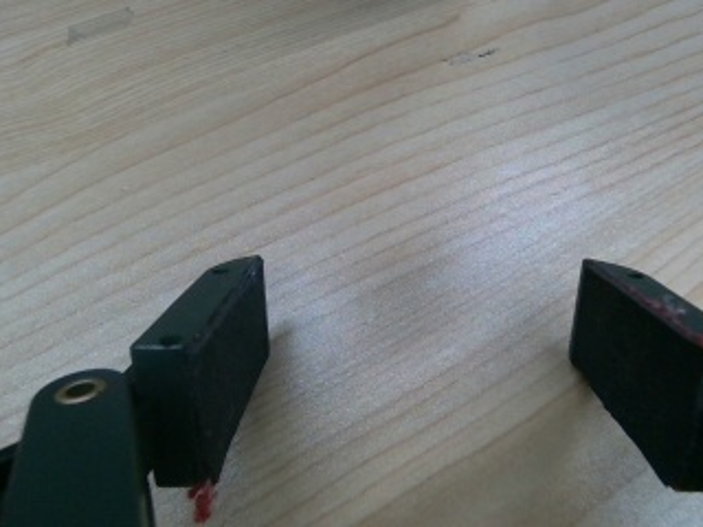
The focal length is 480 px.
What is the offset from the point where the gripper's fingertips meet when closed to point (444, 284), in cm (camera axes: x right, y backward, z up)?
(0.7, -0.1, 0.3)

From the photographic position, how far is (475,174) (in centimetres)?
13.1

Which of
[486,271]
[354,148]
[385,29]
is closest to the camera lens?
[486,271]

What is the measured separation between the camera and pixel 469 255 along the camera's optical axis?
11.8 centimetres

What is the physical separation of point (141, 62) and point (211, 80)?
0.026 meters

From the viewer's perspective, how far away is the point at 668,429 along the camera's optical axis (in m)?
0.067

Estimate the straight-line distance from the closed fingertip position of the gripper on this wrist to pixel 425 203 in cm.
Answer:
2.8

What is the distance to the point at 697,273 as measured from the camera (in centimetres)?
11.3

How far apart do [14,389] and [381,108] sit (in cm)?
11.7

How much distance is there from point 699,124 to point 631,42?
3.9cm

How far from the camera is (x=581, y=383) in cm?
10.1

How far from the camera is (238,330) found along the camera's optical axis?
7.8 centimetres

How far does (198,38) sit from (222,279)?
116 mm

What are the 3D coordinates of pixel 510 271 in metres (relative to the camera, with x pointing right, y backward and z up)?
(0.039, -0.115, -0.002)

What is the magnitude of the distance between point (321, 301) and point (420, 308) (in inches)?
0.92

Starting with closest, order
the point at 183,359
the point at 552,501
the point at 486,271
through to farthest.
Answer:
the point at 183,359, the point at 552,501, the point at 486,271

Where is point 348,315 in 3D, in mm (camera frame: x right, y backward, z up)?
(-1, -112, -12)

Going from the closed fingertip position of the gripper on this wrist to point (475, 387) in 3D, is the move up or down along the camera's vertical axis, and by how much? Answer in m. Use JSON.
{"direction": "down", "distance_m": 0.019}

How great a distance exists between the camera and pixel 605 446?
0.095 meters

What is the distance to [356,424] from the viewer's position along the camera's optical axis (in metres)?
0.099

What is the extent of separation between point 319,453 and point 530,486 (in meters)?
0.042

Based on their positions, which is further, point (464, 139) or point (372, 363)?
point (464, 139)

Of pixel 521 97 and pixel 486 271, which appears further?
pixel 521 97

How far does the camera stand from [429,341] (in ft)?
0.353

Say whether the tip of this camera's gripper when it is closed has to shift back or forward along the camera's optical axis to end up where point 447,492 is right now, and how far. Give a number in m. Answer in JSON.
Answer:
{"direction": "back", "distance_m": 0.021}

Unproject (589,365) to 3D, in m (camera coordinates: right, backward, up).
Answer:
(0.047, -0.092, -0.020)

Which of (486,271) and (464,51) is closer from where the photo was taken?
(486,271)
